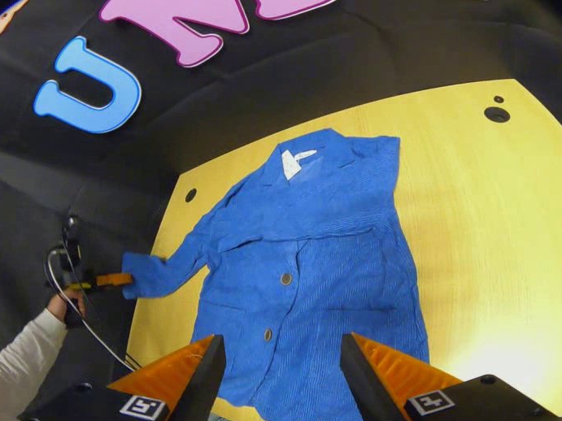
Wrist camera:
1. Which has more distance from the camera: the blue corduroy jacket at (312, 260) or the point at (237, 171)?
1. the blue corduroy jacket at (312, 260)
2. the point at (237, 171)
2
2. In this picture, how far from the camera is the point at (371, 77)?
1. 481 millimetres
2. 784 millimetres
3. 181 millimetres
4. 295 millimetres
1
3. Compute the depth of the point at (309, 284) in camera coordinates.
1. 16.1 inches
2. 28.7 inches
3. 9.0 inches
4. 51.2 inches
1
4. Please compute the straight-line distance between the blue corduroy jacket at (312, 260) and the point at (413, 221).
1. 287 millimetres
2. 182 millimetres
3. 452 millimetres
2
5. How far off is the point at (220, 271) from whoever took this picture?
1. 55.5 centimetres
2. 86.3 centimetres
1
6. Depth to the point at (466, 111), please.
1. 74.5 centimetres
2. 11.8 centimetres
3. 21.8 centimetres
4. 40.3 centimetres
4
